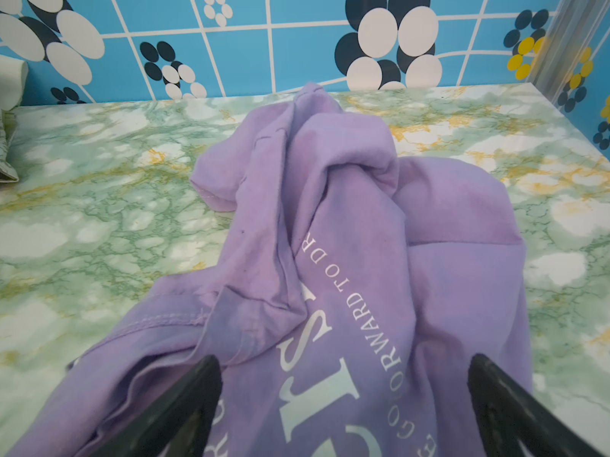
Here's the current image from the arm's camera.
Give me the range from the camera to the surface at (257, 231). Answer in millimeters. Tell me briefly.
Around 146mm.

I need the actual distance from the surface at (224, 223) to the surface at (257, 231), not the on-screen one. Answer in millimeters. Tell me briefly.
104mm or so.

How far are the surface at (479, 37) and the surface at (56, 360) from each other in millimeters? Tell me briefly.
Just about 532mm.

Work out whether the surface at (220, 174) or the surface at (479, 37) is the more distant one. Tell me briefly.
The surface at (479, 37), I'd say.

Quick one: depth of the surface at (224, 223) in millimeters? Answer in a sentence.
It's about 239mm away.

The surface at (226, 82) and the surface at (56, 360): which of them is farther from the lens? Tell me briefly.
The surface at (226, 82), by depth.

